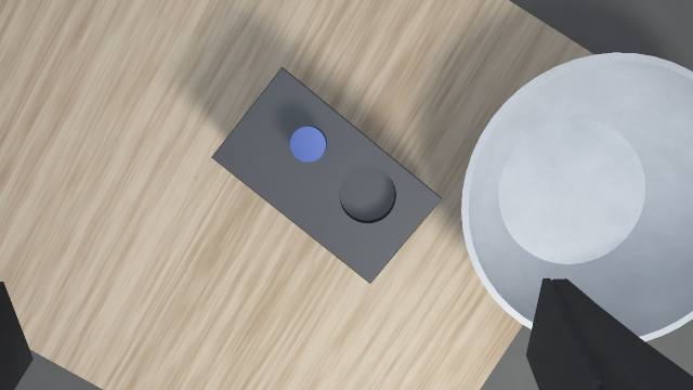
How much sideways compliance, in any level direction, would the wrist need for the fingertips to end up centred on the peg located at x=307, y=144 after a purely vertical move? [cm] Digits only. 2.1
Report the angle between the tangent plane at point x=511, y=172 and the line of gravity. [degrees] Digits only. 90
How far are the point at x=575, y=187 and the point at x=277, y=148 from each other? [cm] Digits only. 16.0
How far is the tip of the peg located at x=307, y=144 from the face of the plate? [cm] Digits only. 1.4
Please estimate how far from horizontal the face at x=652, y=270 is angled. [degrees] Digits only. 56
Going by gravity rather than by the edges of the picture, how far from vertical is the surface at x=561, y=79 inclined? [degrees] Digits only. 22
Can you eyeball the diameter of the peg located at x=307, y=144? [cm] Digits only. 1.4
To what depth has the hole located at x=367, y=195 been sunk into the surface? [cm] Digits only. 0.7
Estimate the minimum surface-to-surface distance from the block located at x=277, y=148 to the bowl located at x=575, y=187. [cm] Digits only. 1.0
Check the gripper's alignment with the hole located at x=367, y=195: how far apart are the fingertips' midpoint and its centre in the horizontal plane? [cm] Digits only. 1.9
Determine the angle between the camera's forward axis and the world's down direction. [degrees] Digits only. 8
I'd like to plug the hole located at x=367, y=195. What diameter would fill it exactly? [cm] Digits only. 2.5
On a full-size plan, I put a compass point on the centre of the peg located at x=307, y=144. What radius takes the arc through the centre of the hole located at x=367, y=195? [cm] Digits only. 3.3
